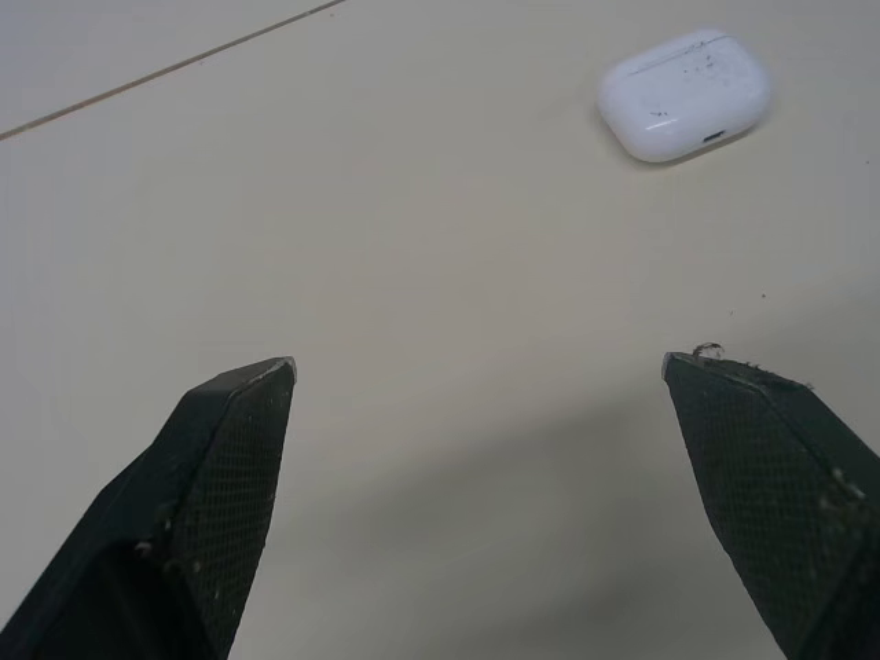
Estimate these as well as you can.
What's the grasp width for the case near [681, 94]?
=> I'd estimate 5.1 cm.
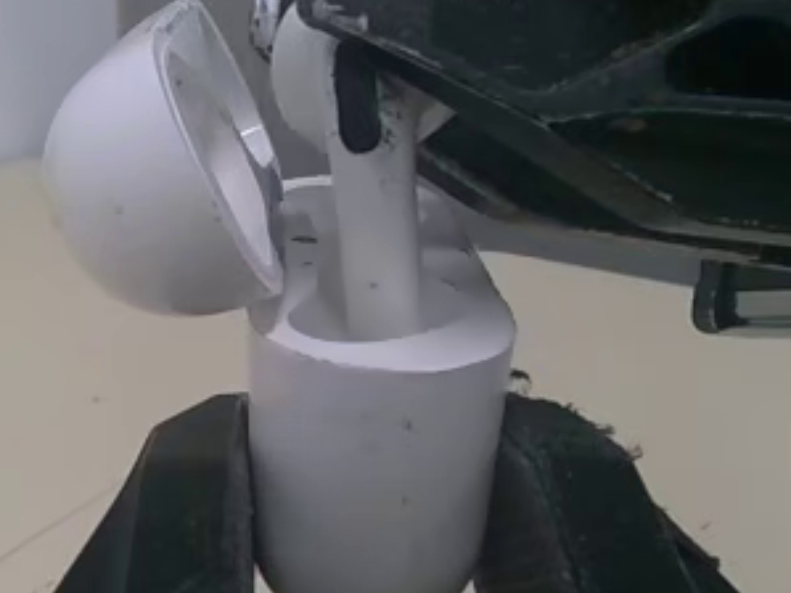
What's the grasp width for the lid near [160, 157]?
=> I'd estimate 1.8 cm.
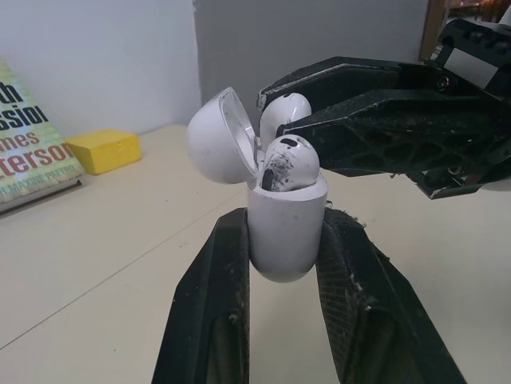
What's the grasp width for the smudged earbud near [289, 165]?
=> I'd estimate 1.3 cm.
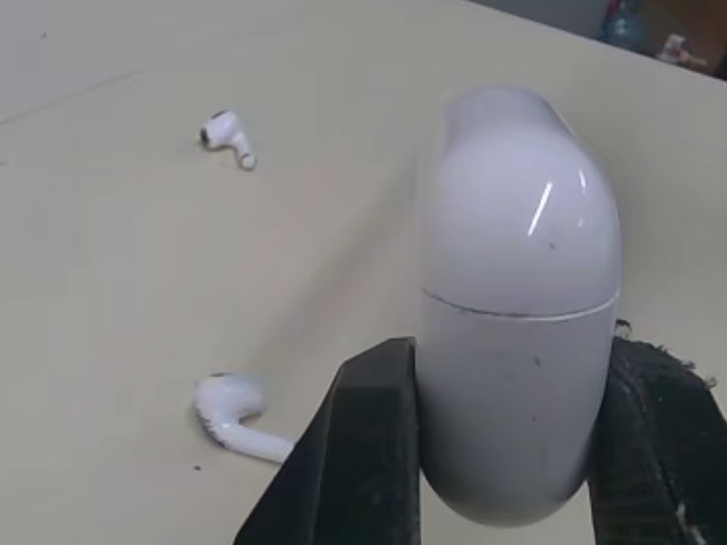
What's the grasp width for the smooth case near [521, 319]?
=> I'd estimate 1.8 cm.
